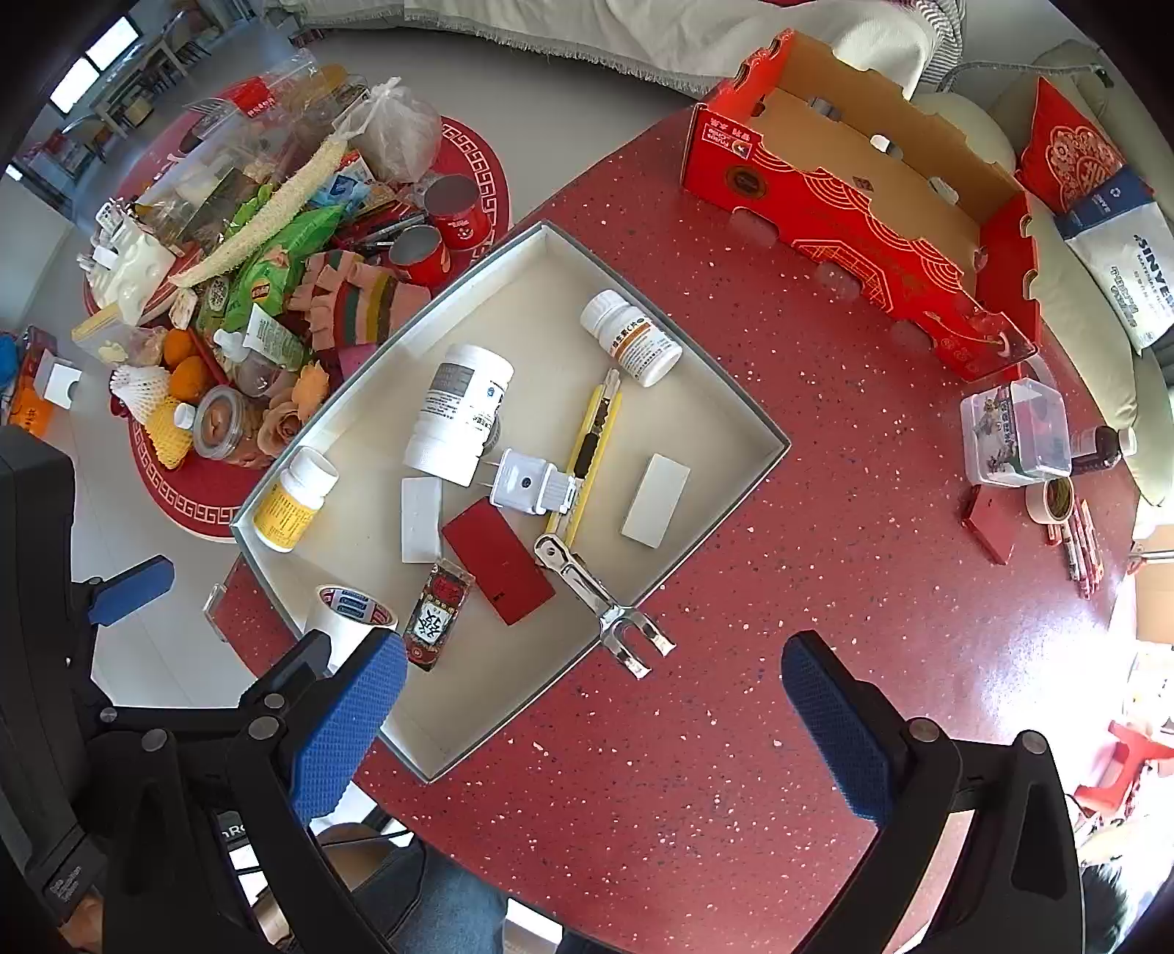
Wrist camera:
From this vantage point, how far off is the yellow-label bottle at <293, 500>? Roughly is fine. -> It's 23 cm away.
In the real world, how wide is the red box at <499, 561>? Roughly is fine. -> Something like 3 cm.
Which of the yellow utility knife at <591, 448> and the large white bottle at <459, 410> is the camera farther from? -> That's the yellow utility knife.
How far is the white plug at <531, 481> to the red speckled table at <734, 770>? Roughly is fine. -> approx 23 cm
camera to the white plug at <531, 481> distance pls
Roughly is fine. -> The camera is 24 cm from the white plug at <531, 481>.
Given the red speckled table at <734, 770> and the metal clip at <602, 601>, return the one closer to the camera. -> That would be the metal clip.
